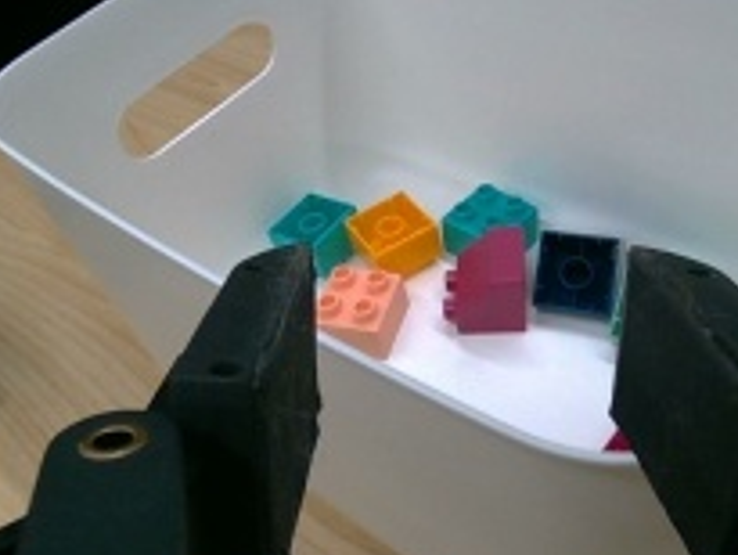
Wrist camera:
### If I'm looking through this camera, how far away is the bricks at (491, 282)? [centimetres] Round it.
31

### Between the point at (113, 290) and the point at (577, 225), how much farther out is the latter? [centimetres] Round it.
7

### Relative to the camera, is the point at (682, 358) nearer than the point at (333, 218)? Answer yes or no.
Yes

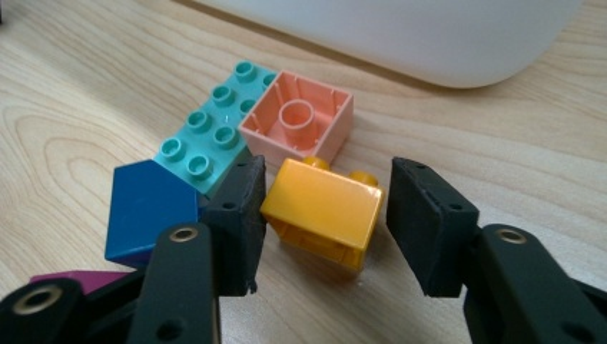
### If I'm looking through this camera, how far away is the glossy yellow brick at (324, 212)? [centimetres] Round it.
8

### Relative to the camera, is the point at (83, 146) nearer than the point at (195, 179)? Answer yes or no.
No

